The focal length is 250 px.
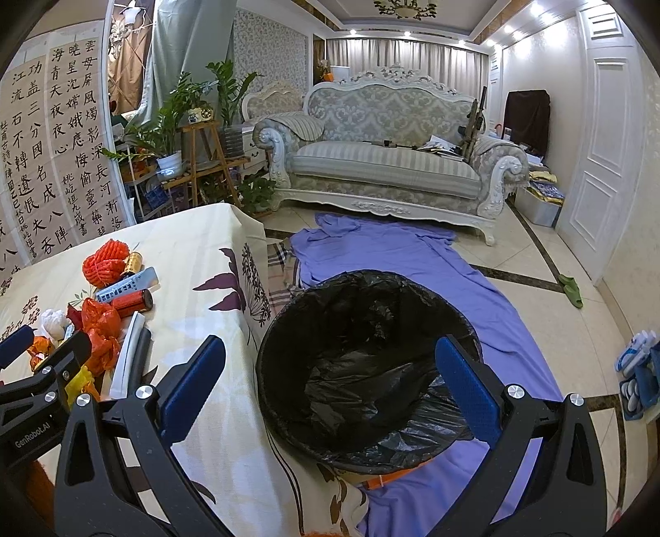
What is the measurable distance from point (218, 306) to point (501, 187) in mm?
1674

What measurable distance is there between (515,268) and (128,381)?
176.7cm

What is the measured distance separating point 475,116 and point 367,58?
437.5 cm

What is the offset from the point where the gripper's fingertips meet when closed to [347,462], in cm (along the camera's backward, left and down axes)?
(-5.1, -1.4, 14.1)

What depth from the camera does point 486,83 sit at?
3.574 metres

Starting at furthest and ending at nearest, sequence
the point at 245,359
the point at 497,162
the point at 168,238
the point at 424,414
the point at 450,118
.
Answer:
the point at 450,118 → the point at 497,162 → the point at 168,238 → the point at 424,414 → the point at 245,359

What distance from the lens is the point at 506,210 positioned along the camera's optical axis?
202.9 centimetres

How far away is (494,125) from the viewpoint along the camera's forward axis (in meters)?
3.277

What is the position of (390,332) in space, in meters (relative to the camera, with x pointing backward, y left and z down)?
(-0.392, -0.097, 0.106)

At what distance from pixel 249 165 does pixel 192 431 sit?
2.729 meters

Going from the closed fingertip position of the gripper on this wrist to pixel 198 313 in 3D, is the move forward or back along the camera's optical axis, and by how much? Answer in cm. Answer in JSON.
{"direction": "forward", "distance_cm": 9.8}

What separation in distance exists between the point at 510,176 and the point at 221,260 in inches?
65.68

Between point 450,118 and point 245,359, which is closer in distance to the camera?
point 245,359

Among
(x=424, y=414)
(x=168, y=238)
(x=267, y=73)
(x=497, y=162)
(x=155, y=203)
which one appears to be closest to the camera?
(x=424, y=414)

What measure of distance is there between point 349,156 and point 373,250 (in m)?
0.626

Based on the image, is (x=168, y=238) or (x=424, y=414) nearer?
(x=424, y=414)

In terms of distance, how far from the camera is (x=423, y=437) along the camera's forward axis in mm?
201

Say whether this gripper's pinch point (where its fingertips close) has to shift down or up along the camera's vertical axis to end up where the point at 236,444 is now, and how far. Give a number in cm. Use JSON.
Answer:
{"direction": "down", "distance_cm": 8.4}

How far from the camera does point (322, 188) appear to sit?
1.678 metres

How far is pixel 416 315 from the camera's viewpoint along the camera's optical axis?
1.183 ft

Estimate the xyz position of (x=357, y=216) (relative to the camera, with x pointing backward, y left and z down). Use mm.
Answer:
(-1736, -185, -349)

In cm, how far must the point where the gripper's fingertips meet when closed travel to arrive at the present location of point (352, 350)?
30.6

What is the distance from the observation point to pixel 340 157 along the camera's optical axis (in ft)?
4.973

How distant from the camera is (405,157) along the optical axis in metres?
1.425

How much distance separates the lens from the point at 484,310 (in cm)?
102.9

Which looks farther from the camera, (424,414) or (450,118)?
(450,118)

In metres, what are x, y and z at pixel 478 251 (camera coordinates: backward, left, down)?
(-1.437, -0.952, -0.098)
